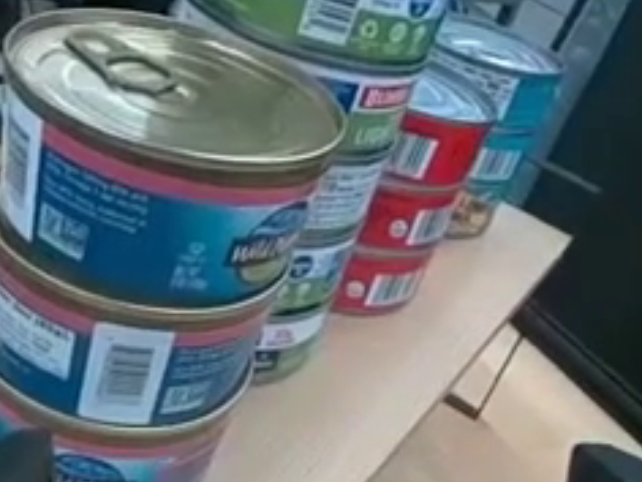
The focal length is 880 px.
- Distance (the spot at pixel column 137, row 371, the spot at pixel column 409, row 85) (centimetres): 12.8
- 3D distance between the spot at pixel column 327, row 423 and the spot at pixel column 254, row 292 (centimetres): 11.7
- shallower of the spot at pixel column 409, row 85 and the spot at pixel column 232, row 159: spot at pixel column 232, row 159
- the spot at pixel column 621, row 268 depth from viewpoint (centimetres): 165.9
